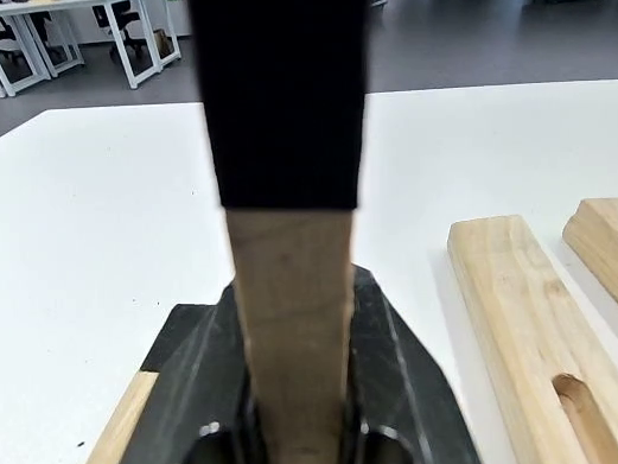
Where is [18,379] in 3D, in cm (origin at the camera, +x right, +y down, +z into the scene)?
(-12.7, 6.5, 15.6)

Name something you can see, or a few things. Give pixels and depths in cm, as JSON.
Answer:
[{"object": "narrow wooden bar", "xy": [288, 328], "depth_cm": 5.0}]

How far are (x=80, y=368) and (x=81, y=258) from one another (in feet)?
0.29

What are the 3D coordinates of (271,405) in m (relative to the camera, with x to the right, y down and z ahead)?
(-0.006, 0.027, 0.055)

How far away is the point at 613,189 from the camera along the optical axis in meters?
0.24

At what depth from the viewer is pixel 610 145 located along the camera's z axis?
0.929 ft

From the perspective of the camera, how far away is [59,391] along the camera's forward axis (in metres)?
0.15

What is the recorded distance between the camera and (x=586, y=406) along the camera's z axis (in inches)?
4.23

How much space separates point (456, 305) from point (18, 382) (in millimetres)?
198

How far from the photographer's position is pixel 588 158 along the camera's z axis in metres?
0.27

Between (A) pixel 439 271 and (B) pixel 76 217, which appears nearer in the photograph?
(A) pixel 439 271

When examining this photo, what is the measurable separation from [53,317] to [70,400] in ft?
0.19

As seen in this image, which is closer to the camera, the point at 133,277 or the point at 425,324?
the point at 425,324

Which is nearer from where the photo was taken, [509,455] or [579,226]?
[509,455]

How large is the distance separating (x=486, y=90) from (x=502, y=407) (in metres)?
0.37

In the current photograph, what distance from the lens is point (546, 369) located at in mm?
115

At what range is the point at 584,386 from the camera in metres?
0.11

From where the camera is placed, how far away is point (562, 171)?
0.26 m
